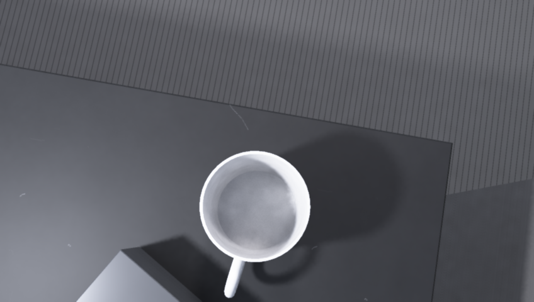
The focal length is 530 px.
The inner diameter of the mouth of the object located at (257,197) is 9.5 centimetres.
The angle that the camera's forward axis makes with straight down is 8°.
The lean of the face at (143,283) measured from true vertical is 90°.
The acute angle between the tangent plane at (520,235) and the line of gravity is 0°.
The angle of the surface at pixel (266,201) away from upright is 90°.
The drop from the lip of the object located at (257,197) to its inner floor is 10.5 centimetres.
